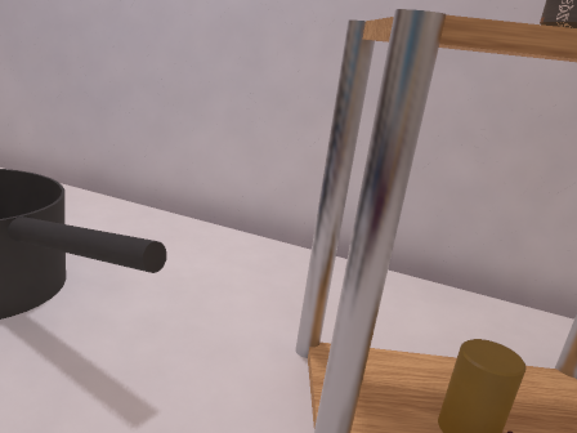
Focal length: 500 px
Distance between the cylinder near (481, 394) and the spot at pixel (415, 404) please
Give it in m. Answer in a sentence.
Answer:
The vector from the cylinder near (481, 394) to the spot at pixel (415, 404) has a length of 0.066 m.
Distance between the spot at pixel (255, 103) and the spot at pixel (479, 285) please
Give it in m. Answer in a sentence.
Answer:
The vector from the spot at pixel (255, 103) to the spot at pixel (479, 285) has a length of 0.375 m.
Distance between the spot at pixel (423, 432) and the spot at pixel (392, 240) please
Give it in m. Answer in a sentence.
Answer:
The vector from the spot at pixel (423, 432) to the spot at pixel (392, 240) has a length of 0.186 m.
Distance between the spot at pixel (254, 425) and the spot at pixel (572, 425) please
Give it in m. Answer in a sentence.
Answer:
The vector from the spot at pixel (254, 425) to the spot at pixel (572, 425) has a length of 0.240 m.
What distance separates the cylinder near (481, 394) from the camera in m? Answer in a sentence.
Answer:
The distance from the camera to the cylinder near (481, 394) is 0.332 m.
